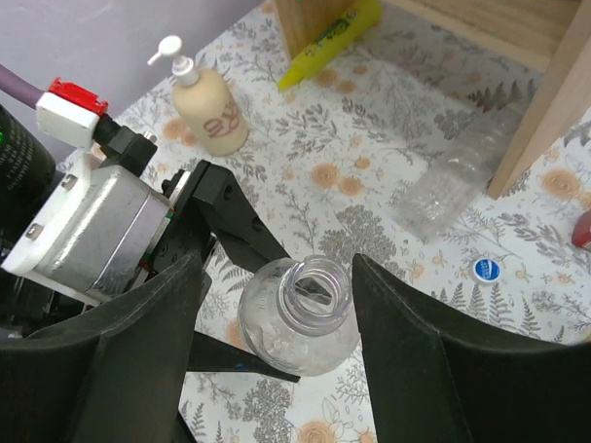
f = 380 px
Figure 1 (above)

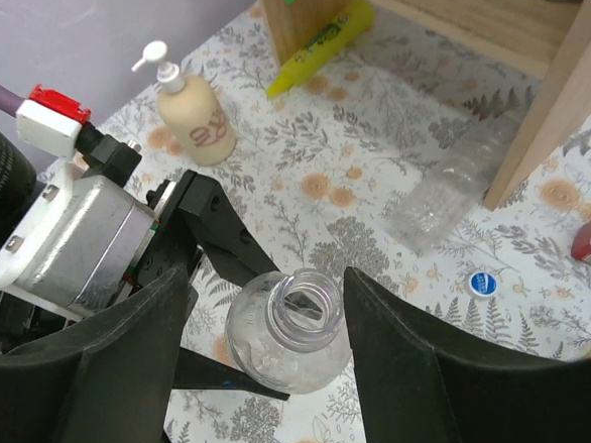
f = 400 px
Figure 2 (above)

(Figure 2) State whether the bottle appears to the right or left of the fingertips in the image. left
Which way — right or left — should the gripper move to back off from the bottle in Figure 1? right
